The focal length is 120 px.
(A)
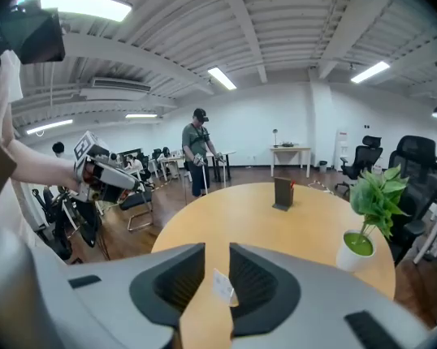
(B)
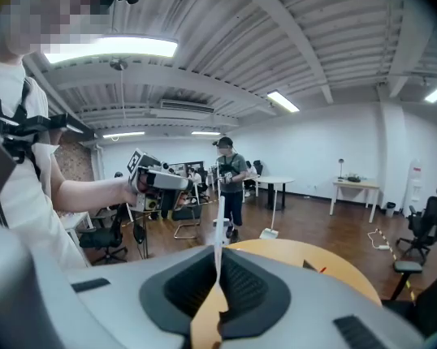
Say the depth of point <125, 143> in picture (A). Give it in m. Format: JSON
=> {"estimate_m": 4.48}
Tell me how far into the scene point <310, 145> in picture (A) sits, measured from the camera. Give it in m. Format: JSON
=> {"estimate_m": 3.18}
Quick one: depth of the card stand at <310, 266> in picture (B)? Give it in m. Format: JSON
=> {"estimate_m": 0.34}
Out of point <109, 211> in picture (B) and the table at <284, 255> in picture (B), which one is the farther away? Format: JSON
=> {"estimate": "point <109, 211> in picture (B)"}
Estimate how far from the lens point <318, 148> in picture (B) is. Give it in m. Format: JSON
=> {"estimate_m": 2.86}
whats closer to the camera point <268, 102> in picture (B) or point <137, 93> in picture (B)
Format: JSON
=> {"estimate": "point <137, 93> in picture (B)"}
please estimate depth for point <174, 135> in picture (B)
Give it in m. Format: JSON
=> {"estimate_m": 4.88}
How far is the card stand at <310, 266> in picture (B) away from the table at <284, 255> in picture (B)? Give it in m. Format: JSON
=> {"estimate_m": 0.30}
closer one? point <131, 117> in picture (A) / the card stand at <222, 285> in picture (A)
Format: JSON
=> {"estimate": "card stand at <222, 285> in picture (A)"}
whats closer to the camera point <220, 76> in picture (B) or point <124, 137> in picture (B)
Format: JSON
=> {"estimate": "point <220, 76> in picture (B)"}
